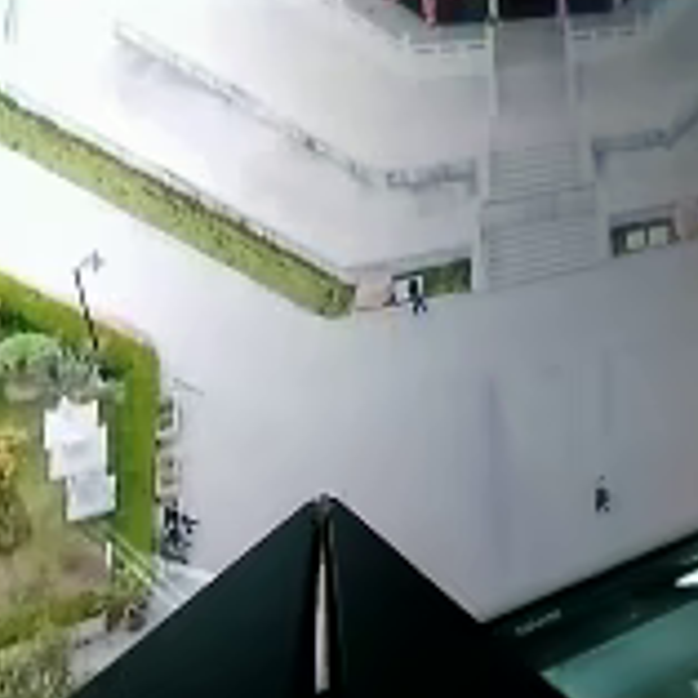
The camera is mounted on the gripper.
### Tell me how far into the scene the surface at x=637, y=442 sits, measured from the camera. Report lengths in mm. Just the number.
528

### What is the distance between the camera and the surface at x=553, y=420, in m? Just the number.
0.50

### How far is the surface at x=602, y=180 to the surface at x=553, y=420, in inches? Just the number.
4

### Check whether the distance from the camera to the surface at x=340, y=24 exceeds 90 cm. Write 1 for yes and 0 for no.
0

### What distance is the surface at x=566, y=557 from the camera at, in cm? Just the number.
52

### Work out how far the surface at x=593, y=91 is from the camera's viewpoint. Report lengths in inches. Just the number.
19

